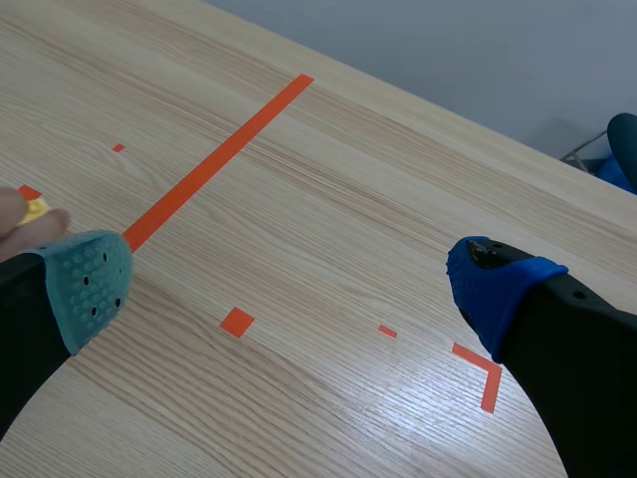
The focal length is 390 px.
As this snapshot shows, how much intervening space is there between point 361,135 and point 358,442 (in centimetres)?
32.0

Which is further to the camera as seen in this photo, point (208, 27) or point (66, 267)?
point (208, 27)

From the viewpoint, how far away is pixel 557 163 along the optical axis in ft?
1.623

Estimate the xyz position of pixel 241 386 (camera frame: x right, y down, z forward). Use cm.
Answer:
(-5.8, 10.5, 27.2)

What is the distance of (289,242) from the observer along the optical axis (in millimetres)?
348

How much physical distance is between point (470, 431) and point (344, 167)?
0.268 m

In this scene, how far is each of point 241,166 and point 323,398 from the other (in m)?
0.232

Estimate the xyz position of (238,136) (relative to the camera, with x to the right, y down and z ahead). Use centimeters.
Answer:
(-9.2, -10.6, 41.3)

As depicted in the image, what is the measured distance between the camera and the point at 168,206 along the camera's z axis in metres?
0.346

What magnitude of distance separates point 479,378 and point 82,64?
20.40 inches

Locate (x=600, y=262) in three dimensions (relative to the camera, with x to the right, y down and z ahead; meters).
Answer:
(0.292, 0.027, 0.408)

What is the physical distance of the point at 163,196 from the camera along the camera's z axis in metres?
0.351

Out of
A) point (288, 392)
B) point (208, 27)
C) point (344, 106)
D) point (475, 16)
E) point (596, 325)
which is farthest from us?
point (475, 16)

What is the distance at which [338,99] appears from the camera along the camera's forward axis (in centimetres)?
48.5

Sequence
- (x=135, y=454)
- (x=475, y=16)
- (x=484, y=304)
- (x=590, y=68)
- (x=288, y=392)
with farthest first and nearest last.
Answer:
(x=590, y=68)
(x=475, y=16)
(x=288, y=392)
(x=135, y=454)
(x=484, y=304)

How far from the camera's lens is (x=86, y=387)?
253 mm

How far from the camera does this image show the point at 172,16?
1.716 feet

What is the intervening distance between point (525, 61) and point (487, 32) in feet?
0.596

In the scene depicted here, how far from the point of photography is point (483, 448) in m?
0.278

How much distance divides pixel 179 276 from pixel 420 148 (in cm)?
30.4

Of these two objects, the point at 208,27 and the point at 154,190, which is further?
the point at 208,27

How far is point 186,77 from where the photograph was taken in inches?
17.90
